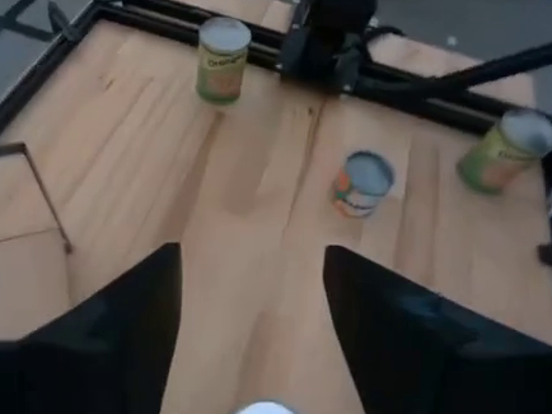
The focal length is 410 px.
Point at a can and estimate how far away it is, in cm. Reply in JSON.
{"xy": [224, 33], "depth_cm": 54.0}
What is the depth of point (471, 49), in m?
2.243
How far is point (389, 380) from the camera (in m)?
0.075
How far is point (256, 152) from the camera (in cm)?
56.6
